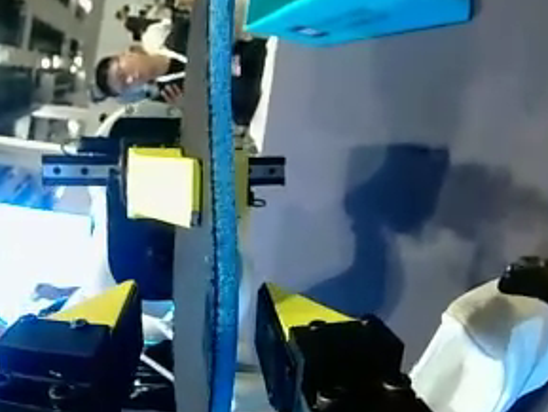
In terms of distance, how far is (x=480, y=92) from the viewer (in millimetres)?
344

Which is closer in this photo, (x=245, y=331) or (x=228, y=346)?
(x=228, y=346)

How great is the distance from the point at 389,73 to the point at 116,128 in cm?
38.4

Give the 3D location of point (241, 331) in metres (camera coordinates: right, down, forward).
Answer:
(-0.068, 0.300, 0.922)

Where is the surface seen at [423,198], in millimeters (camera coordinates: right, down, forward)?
(168, -3, 426)

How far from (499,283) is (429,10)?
27.2 centimetres

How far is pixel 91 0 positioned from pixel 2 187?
13.186ft

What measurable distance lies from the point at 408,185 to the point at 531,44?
216mm

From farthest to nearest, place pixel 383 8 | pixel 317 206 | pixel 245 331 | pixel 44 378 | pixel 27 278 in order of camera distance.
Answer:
pixel 27 278
pixel 245 331
pixel 317 206
pixel 383 8
pixel 44 378

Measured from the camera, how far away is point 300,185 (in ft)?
2.365

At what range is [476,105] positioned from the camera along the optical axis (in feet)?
1.152

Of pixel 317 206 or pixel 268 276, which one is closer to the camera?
pixel 317 206

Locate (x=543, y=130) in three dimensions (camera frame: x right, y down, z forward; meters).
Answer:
(0.232, -0.051, 0.279)

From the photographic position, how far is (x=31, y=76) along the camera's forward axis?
619.5 centimetres

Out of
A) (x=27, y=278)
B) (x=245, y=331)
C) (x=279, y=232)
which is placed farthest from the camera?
(x=27, y=278)

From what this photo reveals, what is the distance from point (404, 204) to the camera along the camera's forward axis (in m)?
0.456

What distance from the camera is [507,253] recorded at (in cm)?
31.3

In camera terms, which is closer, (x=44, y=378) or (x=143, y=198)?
(x=44, y=378)

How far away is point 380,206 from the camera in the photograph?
0.501 metres

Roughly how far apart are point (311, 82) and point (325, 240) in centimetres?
28.2

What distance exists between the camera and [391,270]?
46.8 cm

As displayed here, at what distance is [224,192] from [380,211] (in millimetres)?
435

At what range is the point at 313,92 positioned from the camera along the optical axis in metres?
0.688
